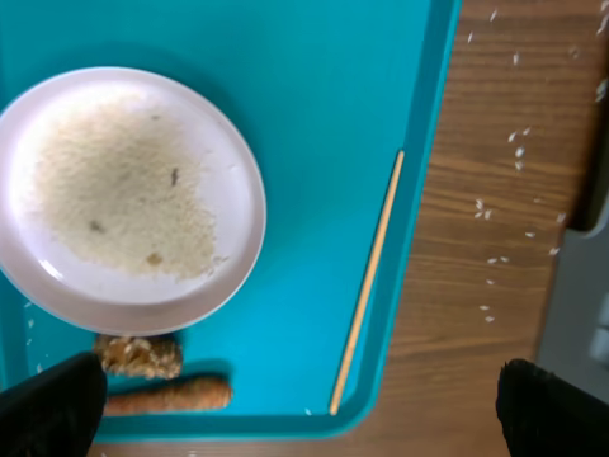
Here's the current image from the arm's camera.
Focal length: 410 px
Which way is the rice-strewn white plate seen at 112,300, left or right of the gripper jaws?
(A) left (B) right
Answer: A
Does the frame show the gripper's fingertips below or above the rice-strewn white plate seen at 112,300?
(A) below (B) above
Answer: A
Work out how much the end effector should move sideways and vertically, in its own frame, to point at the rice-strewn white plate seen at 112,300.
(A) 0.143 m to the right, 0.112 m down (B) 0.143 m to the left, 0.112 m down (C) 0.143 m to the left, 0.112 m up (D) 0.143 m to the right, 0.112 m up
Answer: B
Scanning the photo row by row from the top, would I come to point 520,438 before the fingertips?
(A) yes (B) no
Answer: B
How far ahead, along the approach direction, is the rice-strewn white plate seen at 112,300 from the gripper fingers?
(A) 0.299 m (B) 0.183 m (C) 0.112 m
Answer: B
